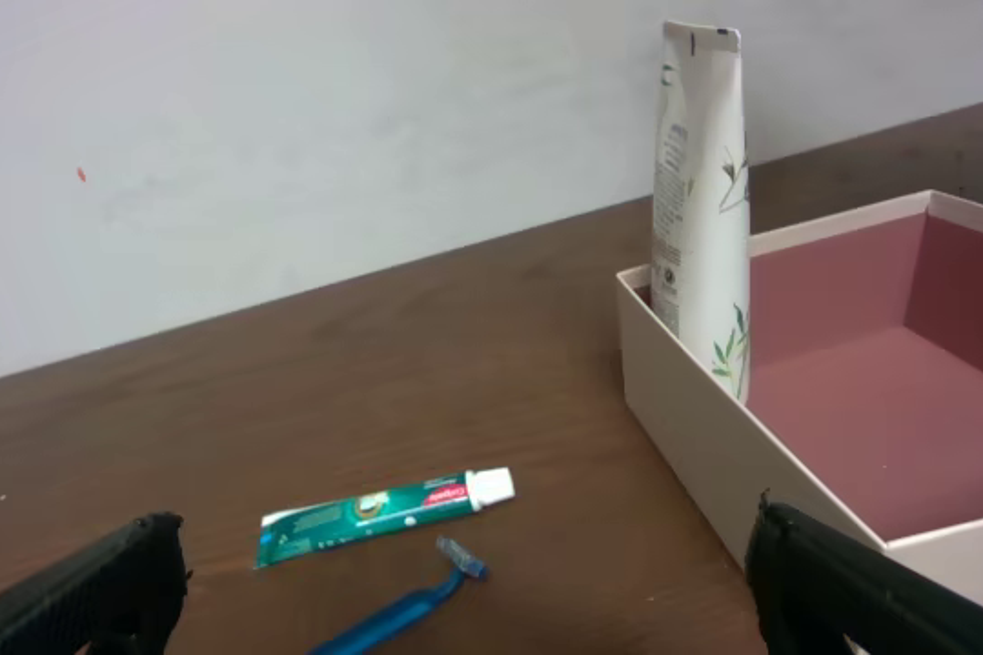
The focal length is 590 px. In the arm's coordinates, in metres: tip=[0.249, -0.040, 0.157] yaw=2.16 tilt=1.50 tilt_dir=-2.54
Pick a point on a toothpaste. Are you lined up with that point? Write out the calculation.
Toothpaste: pixel (314, 528)
Where the gripper would land if it went straight down: below the picture
Error right in the picture ≈ -0.106 m
Error up in the picture ≈ 0.156 m
Picture right, in the arm's axes = (cos(yaw), sin(yaw)) = (cos(2.16), sin(2.16)) = (-0.556, 0.831)
Picture up, in the arm's axes = (-sin(yaw), cos(yaw)) = (-0.831, -0.556)
Move = error right * picture right + error up * picture up = -0.106 * (-0.556, 0.831) + 0.156 * (-0.831, -0.556) = (-0.071, -0.175) m
Target = tip + move = (0.249, -0.040) + (-0.071, -0.175) = (0.178, -0.215) m
Length of the move = sqrt((-0.071)^2 + (-0.175)^2) = 0.189 m
Lined up (within 0.02 m)? 0.189 >= 0.02, so no
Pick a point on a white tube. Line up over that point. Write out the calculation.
White tube: pixel (701, 157)
Where the gripper would land if it went straight down: below the picture
Error right in the picture ≈ 0.101 m
Error up in the picture ≈ 0.172 m
Picture right, in the arm's axes = (cos(yaw), sin(yaw)) = (cos(2.16), sin(2.16)) = (-0.556, 0.831)
Picture up, in the arm's axes = (-sin(yaw), cos(yaw)) = (-0.831, -0.556)
Move = error right * picture right + error up * picture up = 0.101 * (-0.556, 0.831) + 0.172 * (-0.831, -0.556) = (-0.199, -0.012) m
Target = tip + move = (0.249, -0.040) + (-0.199, -0.012) = (0.050, -0.052) m
Length of the move = sqrt((-0.199)^2 + (-0.012)^2) = 0.199 m
Lined up already (within 0.02 m)? 0.199 >= 0.02, so no
